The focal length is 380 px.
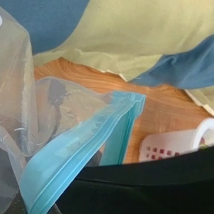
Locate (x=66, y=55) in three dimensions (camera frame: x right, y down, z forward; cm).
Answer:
(-4.3, -5.3, 39.6)

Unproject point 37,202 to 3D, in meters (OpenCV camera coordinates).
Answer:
(-0.020, 0.027, 0.106)

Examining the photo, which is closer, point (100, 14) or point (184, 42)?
point (100, 14)

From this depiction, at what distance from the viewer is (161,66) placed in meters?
0.50

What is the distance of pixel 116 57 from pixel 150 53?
3.8 centimetres

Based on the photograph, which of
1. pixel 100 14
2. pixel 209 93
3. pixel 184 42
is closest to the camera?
pixel 100 14

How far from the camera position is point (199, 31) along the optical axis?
1.412ft

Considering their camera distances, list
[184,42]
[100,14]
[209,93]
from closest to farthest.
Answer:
[100,14] < [184,42] < [209,93]

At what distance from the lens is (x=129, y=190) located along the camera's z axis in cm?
17.6

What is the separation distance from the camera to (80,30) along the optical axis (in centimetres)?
32.4

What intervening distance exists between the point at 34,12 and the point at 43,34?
2.0cm

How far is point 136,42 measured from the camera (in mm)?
391

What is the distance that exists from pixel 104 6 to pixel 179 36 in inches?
4.88

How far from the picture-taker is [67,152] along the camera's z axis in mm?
123

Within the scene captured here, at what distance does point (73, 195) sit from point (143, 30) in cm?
22.4

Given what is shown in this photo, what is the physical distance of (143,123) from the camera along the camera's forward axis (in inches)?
23.21

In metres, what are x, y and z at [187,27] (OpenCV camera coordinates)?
(0.077, -0.078, 0.410)

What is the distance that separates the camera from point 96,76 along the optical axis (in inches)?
19.47

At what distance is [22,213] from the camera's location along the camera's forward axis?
0.338 feet

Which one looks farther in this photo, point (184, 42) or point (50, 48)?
point (184, 42)

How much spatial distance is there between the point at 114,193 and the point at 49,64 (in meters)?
0.28

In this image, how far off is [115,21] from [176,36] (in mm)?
98
